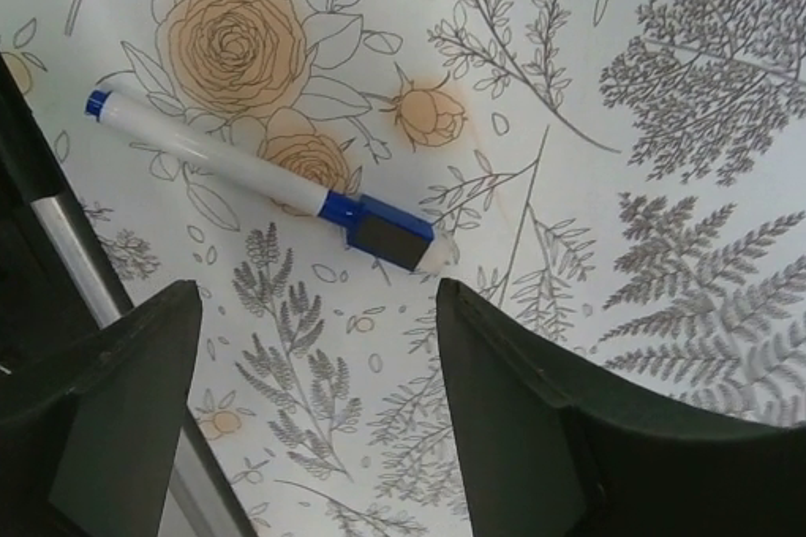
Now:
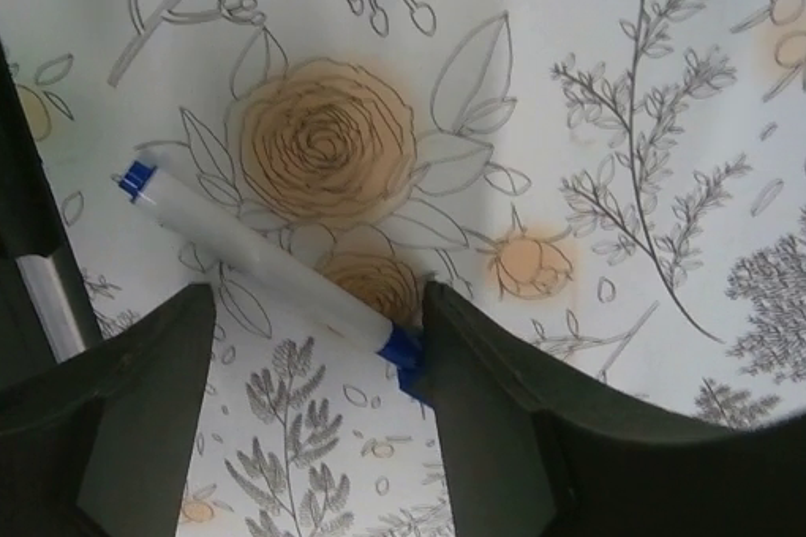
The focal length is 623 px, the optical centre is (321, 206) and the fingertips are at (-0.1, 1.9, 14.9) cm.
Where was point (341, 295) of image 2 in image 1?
[282, 173]
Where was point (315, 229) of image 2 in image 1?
[247, 121]
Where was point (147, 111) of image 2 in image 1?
[98, 50]
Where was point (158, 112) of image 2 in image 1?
[106, 49]
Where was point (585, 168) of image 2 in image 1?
[442, 16]
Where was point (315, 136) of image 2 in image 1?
[225, 40]
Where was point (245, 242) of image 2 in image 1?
[197, 144]
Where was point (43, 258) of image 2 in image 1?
[50, 198]
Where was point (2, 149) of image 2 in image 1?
[2, 108]
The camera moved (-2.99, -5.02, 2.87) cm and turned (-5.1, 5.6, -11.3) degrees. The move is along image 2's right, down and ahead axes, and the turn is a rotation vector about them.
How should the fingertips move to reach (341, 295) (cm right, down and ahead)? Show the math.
Same point in image 1: (282, 173)
Lens distortion: small
Corrected for the turn = (282, 173) rotated by (5.1, -5.6, 11.3) degrees = (233, 103)
Parallax in y = 103 - 295 = -192 px
Pixels from centre = 103 - 206 = -103 px
Depth = (focal length * move down - pixels from centre * move ahead) / parallax = (623 * (-5.02) - (-103) * 2.87) / (-192) = (-3127.46 - (-295.61)) / (-192) = -2831.85 / (-192) = 14.7 cm
Right of the camera = (x - centre x) * depth / focal length = (341 - 321) * 14.7 / 623 = 0.5 cm
Down from the camera = (y - centre y) * depth / focal length = (295 - 206) * 14.7 / 623 = 2.1 cm
Offset = (right, down, depth) - fingertips = (0.5, 2.1, 14.7) - (-0.1, 1.9, 14.9) = (0.6, 0.2, -0.2) cm
Is that point where the fingertips would close? yes
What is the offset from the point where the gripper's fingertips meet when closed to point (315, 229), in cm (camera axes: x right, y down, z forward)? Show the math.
Same point in image 1: (247, 121)
Lens distortion: small
Corrected for the turn = (247, 121) rotated by (5.1, -5.6, 11.3) degrees = (207, 43)
Parallax in y = 43 - 229 = -186 px
Pixels from centre = 43 - 206 = -163 px
Depth = (focal length * move down - pixels from centre * move ahead) / parallax = (623 * (-5.02) - (-163) * 2.87) / (-186) = (-3127.46 - (-467.81)) / (-186) = -2659.65 / (-186) = 14.3 cm
Right of the camera = (x - centre x) * depth / focal length = (315 - 321) * 14.3 / 623 = -0.1 cm
Down from the camera = (y - centre y) * depth / focal length = (229 - 206) * 14.3 / 623 = 0.5 cm
Offset = (right, down, depth) - fingertips = (-0.1, 0.5, 14.3) - (-0.1, 1.9, 14.9) = (0.0, -1.4, -0.6) cm
Is that point where the fingertips would close? maybe
